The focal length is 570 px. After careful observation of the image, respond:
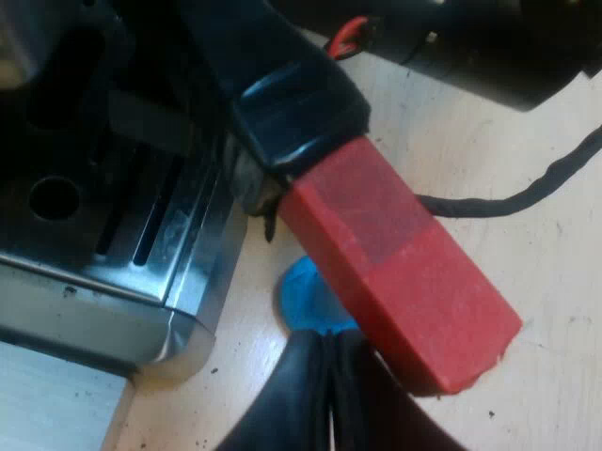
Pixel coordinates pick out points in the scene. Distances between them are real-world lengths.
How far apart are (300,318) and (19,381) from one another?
4.97 inches

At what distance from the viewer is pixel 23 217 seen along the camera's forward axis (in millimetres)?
227

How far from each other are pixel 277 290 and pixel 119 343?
0.314ft

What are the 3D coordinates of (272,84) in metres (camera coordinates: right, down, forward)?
(-0.007, -0.031, 0.115)

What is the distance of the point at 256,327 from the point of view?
290mm

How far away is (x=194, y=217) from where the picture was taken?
24.4 cm

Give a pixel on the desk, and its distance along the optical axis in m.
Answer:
(563, 310), 0.334 m

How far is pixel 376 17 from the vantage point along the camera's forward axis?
16.9cm

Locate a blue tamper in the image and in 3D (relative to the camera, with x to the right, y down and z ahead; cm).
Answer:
(304, 296), at (-0.2, 2.8, 28.2)

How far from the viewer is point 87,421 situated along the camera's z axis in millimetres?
215

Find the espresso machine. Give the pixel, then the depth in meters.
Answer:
(94,310), 0.224 meters

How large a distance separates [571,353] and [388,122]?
0.560ft

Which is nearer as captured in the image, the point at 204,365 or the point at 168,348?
the point at 168,348

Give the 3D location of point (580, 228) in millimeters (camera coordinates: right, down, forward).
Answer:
(168, -7, 355)

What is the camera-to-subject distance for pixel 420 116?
1.166ft

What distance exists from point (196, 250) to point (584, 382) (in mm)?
231

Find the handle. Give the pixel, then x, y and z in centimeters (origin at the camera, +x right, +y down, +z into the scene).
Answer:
(282, 90), at (-0.5, -3.0, 11.5)

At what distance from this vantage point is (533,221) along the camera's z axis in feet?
1.147

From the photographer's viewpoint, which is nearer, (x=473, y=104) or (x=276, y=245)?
(x=276, y=245)

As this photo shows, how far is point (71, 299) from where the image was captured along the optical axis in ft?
0.733

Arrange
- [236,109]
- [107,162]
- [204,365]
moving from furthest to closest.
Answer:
[204,365] → [107,162] → [236,109]
